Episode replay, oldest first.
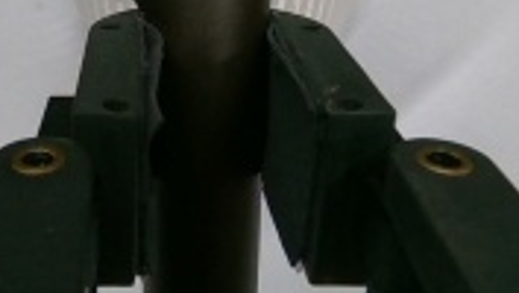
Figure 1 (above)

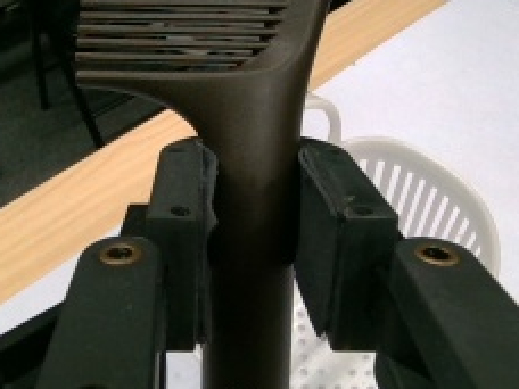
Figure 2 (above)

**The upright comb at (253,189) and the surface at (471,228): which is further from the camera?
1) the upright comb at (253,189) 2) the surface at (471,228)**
2

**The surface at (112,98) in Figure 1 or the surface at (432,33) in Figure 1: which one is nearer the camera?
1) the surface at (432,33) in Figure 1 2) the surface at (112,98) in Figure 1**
2

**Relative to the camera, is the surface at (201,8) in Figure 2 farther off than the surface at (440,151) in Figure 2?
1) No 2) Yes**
1

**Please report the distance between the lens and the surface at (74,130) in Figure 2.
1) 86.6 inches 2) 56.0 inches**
2

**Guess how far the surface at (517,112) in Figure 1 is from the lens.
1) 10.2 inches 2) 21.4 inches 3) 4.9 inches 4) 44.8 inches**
1

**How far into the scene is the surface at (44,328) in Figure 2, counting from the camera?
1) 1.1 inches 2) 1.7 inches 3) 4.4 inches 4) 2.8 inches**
4

